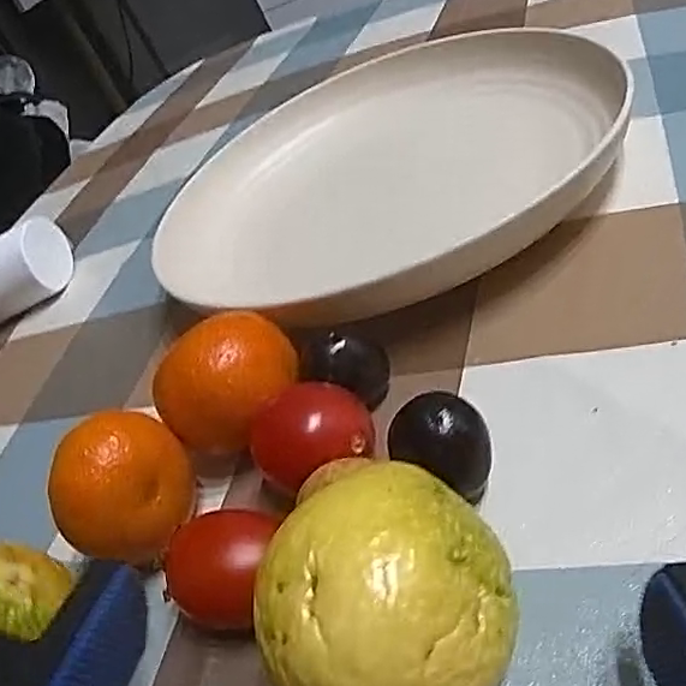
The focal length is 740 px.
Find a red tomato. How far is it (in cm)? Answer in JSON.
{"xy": [312, 423], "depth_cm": 17.7}
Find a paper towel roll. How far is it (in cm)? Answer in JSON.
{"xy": [19, 266], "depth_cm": 34.2}
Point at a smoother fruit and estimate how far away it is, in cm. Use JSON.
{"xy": [119, 472], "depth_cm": 17.9}
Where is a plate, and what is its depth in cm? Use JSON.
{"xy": [400, 179], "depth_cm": 29.6}
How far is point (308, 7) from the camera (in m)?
1.724
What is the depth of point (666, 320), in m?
0.191
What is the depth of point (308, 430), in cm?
17.7
